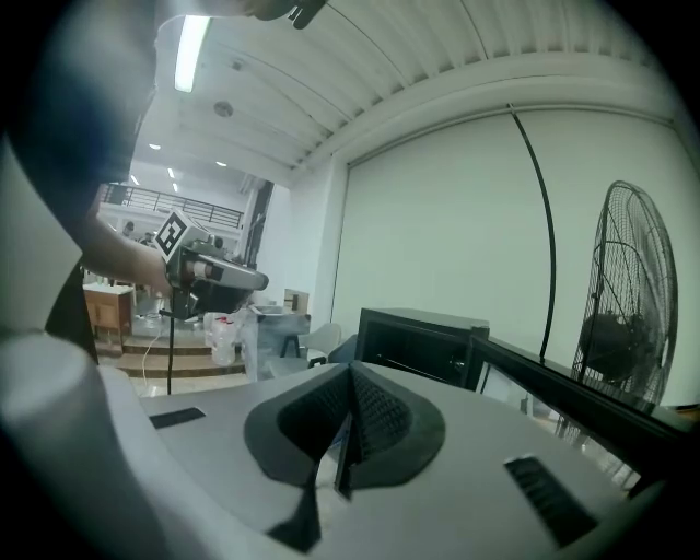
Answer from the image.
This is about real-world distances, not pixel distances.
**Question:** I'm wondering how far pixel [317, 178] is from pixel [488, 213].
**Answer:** About 1.82 m.

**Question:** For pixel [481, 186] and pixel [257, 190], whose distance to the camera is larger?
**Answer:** Pixel [257, 190].

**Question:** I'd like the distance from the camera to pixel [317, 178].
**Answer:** About 1.83 m.

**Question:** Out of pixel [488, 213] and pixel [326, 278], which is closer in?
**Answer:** Pixel [488, 213].

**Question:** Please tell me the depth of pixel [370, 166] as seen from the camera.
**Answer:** About 1.52 m.

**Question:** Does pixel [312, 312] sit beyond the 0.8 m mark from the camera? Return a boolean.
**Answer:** True

